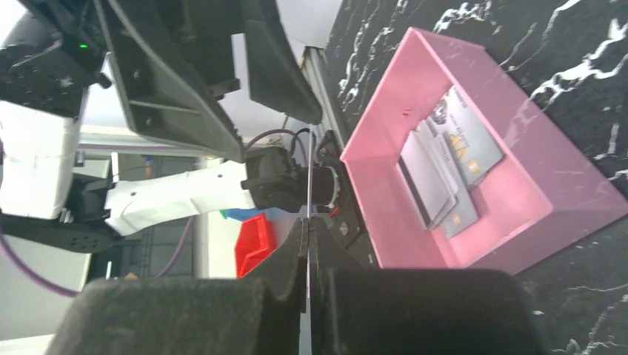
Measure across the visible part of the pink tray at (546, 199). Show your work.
Physical span ≈ 17.6 cm
Edges: (373, 95), (532, 264)
Span in the image = √((532 − 373)² + (264 − 95)²) = 232 px
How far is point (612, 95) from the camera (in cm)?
18.5
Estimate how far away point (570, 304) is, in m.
0.203
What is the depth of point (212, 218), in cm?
253.2
